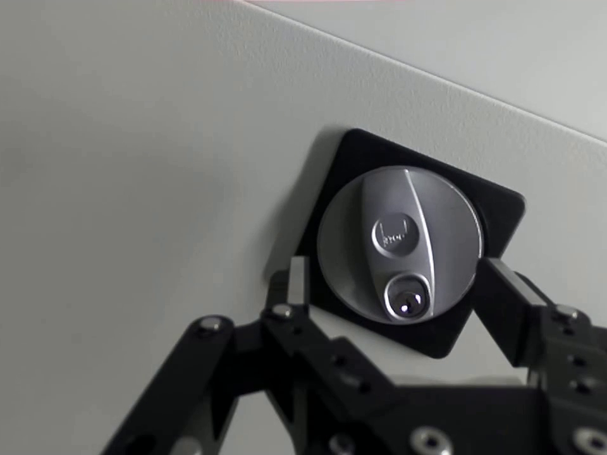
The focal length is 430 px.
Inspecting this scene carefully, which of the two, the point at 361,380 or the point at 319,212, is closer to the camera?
the point at 361,380

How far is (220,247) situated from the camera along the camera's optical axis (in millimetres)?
239

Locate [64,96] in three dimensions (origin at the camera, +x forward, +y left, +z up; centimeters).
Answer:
(23.6, 12.9, 7.1)

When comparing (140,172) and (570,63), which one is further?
(140,172)

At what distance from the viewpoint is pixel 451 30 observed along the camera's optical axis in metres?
0.206

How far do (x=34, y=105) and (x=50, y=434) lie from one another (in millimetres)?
199

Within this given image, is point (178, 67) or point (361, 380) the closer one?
point (361, 380)

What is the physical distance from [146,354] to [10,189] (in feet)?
0.402

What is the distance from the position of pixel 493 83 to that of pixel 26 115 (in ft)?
0.808

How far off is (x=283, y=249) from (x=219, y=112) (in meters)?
0.080

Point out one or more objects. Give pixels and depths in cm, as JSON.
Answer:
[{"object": "round silver knob", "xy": [400, 246], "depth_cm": 21.0}]

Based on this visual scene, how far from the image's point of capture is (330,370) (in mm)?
90

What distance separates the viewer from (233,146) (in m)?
0.229

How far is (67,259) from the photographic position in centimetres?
25.2

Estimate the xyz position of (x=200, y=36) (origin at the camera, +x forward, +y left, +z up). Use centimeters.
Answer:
(22.2, 5.3, 9.8)

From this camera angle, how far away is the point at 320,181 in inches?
8.90

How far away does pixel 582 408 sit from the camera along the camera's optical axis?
0.078 m

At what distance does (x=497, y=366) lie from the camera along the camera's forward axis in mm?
229
